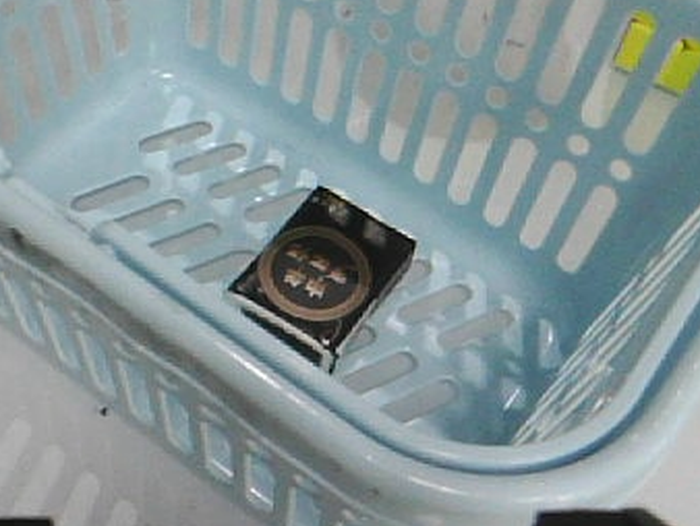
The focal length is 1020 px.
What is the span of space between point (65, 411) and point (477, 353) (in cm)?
18.0

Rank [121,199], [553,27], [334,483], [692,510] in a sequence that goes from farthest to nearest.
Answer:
[121,199], [692,510], [553,27], [334,483]

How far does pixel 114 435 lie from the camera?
415mm

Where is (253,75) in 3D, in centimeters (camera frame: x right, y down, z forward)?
(-4.7, -9.1, 49.8)

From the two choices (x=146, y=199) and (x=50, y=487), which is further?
(x=146, y=199)

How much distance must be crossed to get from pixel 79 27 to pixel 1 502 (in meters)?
0.21

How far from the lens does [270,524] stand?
396 mm

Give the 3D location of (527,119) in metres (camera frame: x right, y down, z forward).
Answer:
(0.070, -0.057, 0.417)

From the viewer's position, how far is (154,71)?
0.52m

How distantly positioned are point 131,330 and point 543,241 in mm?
246

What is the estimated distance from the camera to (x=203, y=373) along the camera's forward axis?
0.793 feet

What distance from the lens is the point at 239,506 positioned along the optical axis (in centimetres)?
40.3

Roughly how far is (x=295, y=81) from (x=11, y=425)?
0.20m

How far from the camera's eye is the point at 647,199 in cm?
40.0

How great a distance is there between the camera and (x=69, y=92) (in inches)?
18.71

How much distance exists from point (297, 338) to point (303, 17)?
0.475ft

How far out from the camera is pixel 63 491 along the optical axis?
0.40 meters

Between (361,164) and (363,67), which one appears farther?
(361,164)

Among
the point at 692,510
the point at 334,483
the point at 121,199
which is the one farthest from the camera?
the point at 121,199

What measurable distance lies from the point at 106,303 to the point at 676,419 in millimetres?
138

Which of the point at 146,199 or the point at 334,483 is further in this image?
the point at 146,199

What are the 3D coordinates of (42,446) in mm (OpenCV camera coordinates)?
(-126, 75, 409)

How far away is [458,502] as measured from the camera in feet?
0.73
